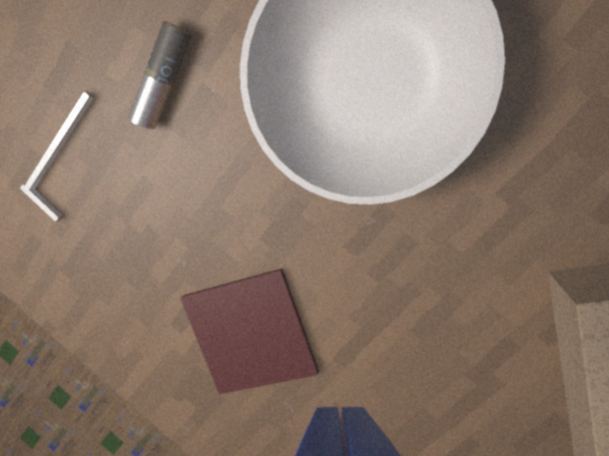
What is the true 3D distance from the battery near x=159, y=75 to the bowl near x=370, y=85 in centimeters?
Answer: 10cm
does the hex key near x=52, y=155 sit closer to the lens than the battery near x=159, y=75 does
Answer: no
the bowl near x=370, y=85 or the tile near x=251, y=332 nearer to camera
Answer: the bowl
